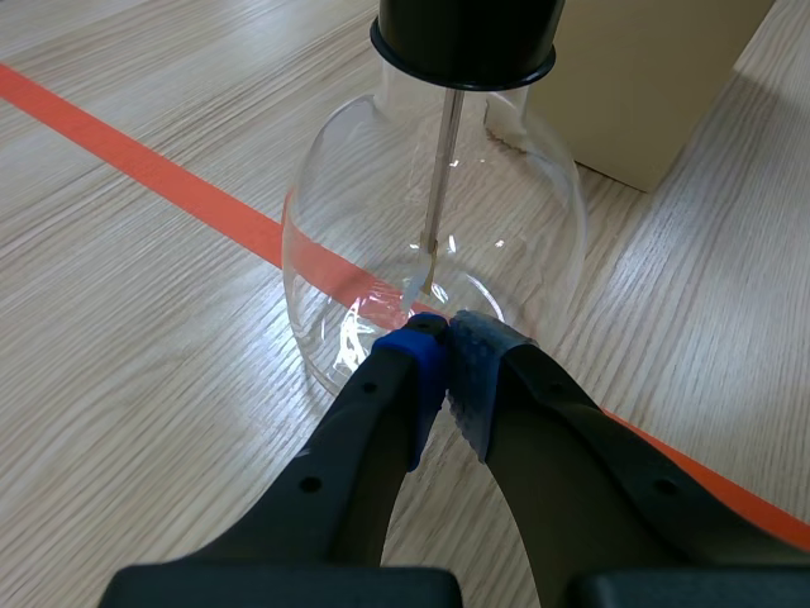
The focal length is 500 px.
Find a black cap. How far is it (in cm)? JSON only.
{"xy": [465, 39], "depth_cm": 9.1}
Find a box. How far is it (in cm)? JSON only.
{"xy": [634, 75], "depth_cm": 22.4}
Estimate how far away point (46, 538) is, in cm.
15.0
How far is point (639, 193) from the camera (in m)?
0.260
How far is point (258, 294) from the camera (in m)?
0.206
